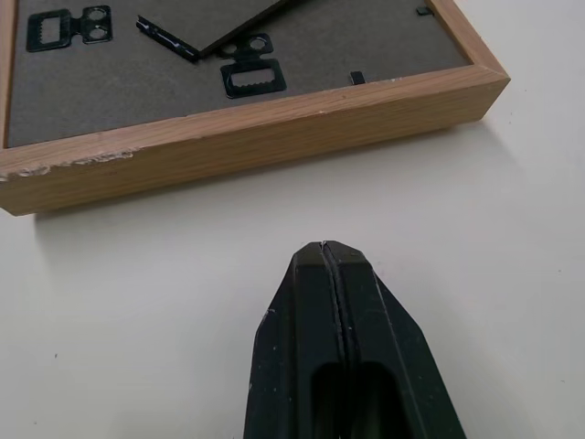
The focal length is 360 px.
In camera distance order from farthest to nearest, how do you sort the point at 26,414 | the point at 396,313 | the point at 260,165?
the point at 260,165 → the point at 26,414 → the point at 396,313

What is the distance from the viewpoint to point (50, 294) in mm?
107

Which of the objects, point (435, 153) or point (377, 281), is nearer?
point (377, 281)

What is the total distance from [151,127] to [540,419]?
13.9cm

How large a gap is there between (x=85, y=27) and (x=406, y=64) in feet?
0.407

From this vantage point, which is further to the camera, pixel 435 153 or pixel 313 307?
pixel 435 153

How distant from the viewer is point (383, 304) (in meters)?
0.067

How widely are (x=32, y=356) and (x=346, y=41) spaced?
0.148m

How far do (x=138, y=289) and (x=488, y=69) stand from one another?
14.0 centimetres

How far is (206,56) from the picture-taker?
0.133m

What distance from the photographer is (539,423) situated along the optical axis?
0.095 m

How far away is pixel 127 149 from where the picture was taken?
0.108 metres

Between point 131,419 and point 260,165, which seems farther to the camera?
point 260,165

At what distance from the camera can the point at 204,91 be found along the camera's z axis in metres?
0.124

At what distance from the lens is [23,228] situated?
0.116m

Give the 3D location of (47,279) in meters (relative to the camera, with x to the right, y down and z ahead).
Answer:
(-0.073, 0.018, 0.109)

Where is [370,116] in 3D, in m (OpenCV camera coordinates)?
(0.028, -0.035, 0.123)

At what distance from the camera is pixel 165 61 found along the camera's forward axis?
131 mm

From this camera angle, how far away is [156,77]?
4.99 inches

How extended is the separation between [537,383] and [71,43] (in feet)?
0.631

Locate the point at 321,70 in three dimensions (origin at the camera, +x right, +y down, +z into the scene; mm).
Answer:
(12, -54, 130)

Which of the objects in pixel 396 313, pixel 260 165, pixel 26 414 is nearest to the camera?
pixel 396 313

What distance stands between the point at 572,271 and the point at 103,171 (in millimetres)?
154
